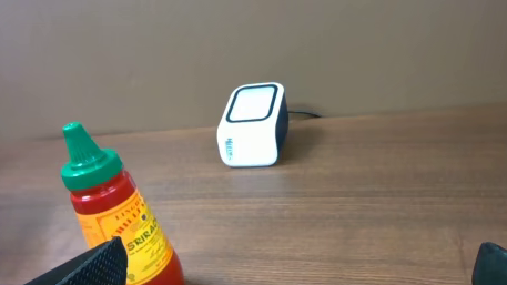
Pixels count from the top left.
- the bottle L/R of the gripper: Left
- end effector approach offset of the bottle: 0.141 metres
